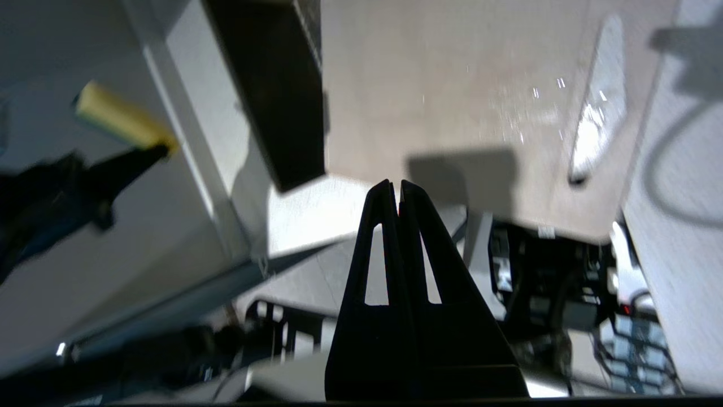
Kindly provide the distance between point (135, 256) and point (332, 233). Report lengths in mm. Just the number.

385

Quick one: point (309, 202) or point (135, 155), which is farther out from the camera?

point (309, 202)

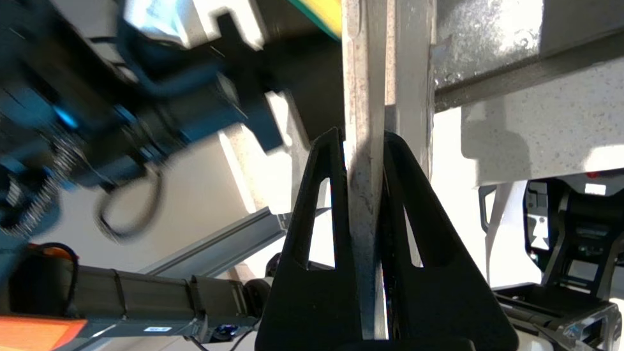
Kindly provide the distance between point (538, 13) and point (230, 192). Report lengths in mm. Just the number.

605

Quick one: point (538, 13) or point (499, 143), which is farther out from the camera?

point (538, 13)

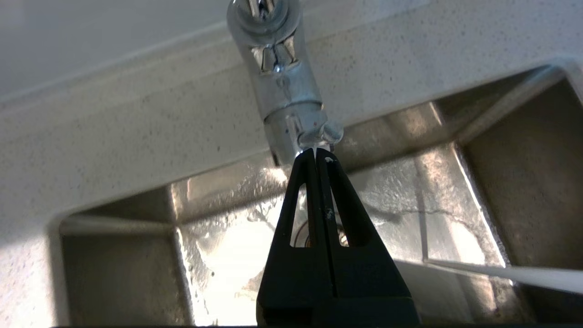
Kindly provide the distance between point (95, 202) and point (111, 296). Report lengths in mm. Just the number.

117

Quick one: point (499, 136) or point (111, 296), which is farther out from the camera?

point (499, 136)

